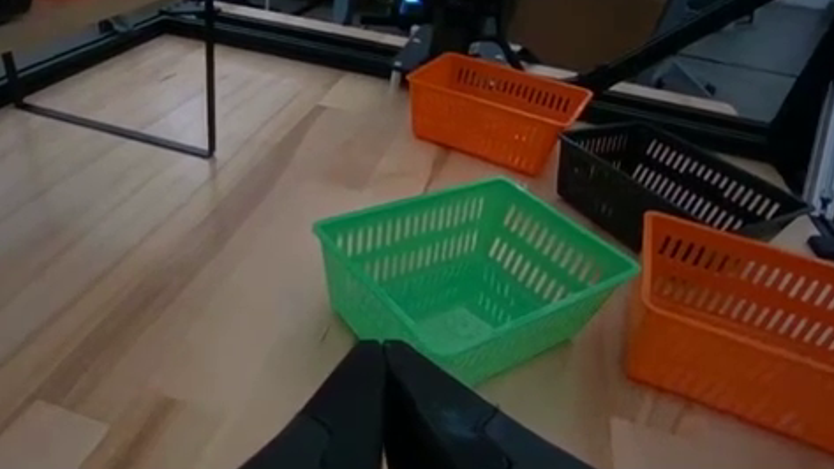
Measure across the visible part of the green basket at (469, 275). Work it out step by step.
Actual size ≈ 16.2 cm
Edges: (340, 316), (612, 248)
Size in the image = √((612 − 340)² + (316 − 248)²) = 280 px
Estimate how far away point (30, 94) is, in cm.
56.0
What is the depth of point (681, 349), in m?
0.31
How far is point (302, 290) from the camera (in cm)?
37.0
